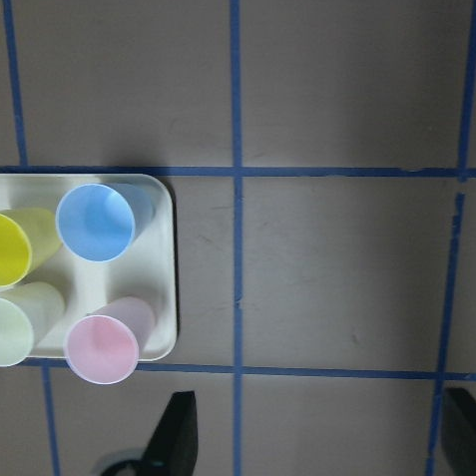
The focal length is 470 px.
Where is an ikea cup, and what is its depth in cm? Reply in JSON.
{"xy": [102, 217], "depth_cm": 49.6}
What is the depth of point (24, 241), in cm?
47.6
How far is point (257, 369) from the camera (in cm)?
56.6
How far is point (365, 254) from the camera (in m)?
0.52
